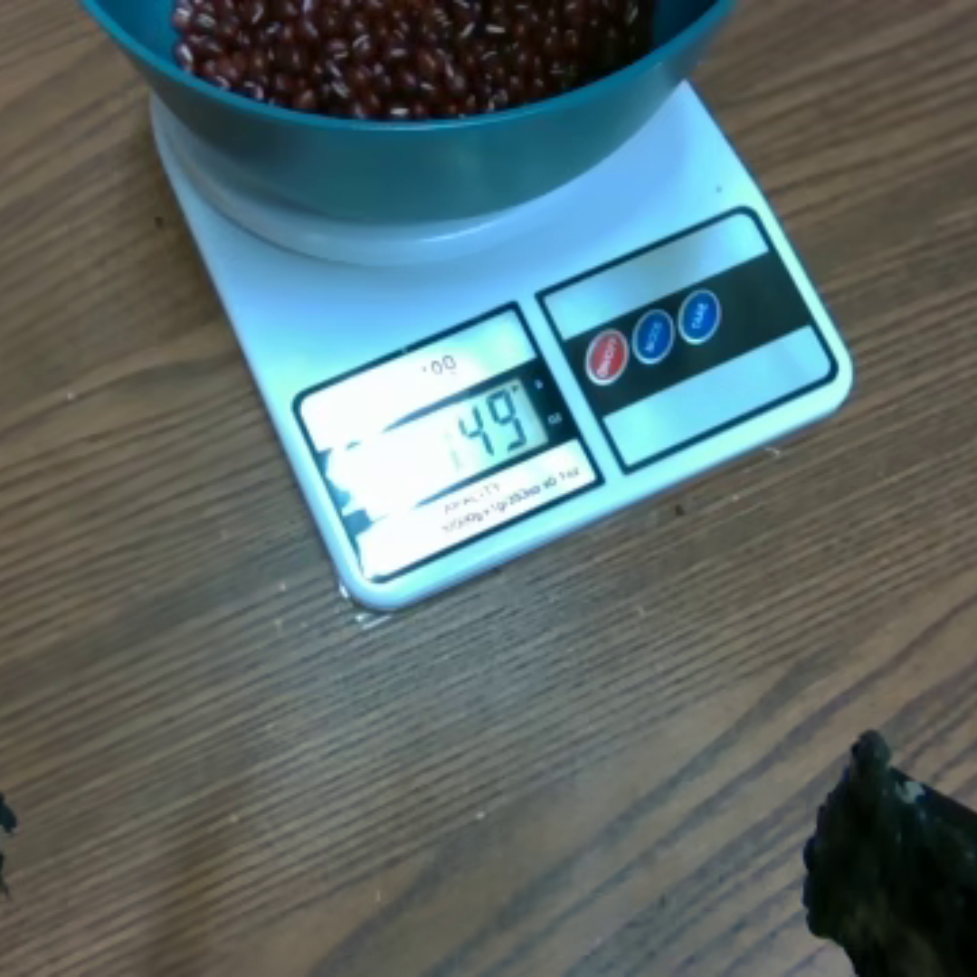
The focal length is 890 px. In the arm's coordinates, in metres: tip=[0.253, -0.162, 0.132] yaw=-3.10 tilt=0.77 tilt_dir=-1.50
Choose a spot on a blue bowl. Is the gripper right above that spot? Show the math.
Blue bowl: at (454, 166)
Where the gripper would land: (430, 787)
Gap right in the image ~ 0.006 m
Gap up in the image ~ 0.122 m
Image right, in the arm's axes = (cos(yaw), sin(yaw)) = (cos(-3.10), sin(-3.10)) = (-0.999, -0.042)
Image up, in the arm's axes = (-sin(yaw), cos(yaw)) = (0.042, -0.999)
Move = gap right * image right + gap up * image up = 0.006 * (-0.999, -0.042) + 0.122 * (0.042, -0.999) = (-0.001, -0.122) m
Target = tip + move = (0.253, -0.162) + (-0.001, -0.122) = (0.252, -0.284) m
Distance to move = sqrt((-0.001)**2 + (-0.122)**2) = 0.122 m
Lined up (within 0.02 m)? 0.122 >= 0.02, so no
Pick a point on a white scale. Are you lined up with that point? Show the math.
White scale: at (519, 362)
Where the gripper would land: (430, 787)
Gap right in the image ~ 0.024 m
Gap up in the image ~ 0.110 m
Image right, in the arm's axes = (cos(yaw), sin(yaw)) = (cos(-3.10), sin(-3.10)) = (-0.999, -0.042)
Image up, in the arm's axes = (-sin(yaw), cos(yaw)) = (0.042, -0.999)
Move = gap right * image right + gap up * image up = 0.024 * (-0.999, -0.042) + 0.110 * (0.042, -0.999) = (-0.019, -0.111) m
Target = tip + move = (0.253, -0.162) + (-0.019, -0.111) = (0.234, -0.273) m
Distance to move = sqrt((-0.019)**2 + (-0.111)**2) = 0.113 m
Lined up (within 0.02 m)? 0.113 >= 0.02, so no
